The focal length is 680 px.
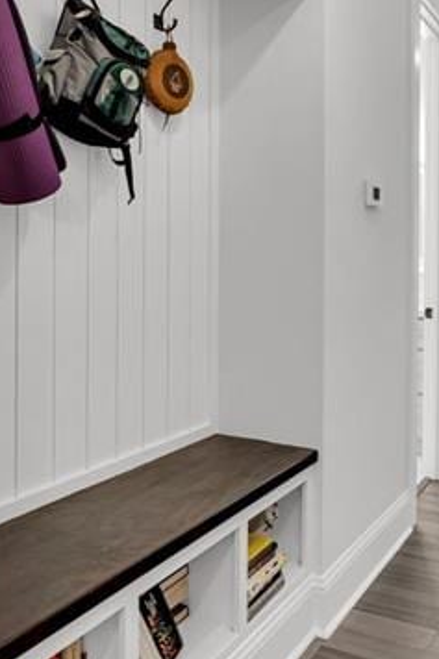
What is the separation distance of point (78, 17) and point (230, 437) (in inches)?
52.5

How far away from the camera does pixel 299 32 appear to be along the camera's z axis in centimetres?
202

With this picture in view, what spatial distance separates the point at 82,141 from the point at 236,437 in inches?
42.3

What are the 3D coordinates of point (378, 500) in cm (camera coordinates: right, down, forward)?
(62, 65, 265)

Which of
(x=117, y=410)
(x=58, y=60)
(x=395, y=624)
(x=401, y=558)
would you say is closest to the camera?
(x=58, y=60)

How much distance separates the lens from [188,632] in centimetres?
187

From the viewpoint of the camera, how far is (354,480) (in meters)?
2.40

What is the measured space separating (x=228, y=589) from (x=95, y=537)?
490 mm

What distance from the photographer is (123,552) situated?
1.47m

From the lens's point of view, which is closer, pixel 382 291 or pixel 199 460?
pixel 199 460

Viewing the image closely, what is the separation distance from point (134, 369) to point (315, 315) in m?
0.57

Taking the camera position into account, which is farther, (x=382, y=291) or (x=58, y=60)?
(x=382, y=291)

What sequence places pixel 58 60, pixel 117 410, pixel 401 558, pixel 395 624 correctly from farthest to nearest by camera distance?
pixel 401 558 → pixel 395 624 → pixel 117 410 → pixel 58 60

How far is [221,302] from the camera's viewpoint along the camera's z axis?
7.44 ft

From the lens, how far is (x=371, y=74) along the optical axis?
236cm

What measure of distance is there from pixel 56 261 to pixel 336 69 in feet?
3.57

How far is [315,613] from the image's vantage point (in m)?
2.20

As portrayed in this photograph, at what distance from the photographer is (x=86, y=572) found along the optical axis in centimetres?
138

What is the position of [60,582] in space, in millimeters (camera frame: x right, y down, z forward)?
(-290, 462, 1346)

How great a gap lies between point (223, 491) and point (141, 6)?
53.0 inches

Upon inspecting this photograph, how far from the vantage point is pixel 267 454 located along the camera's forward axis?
81.9 inches

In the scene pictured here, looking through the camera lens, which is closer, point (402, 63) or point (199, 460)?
point (199, 460)

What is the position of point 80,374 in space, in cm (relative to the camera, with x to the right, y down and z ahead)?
(-34, 11, 177)
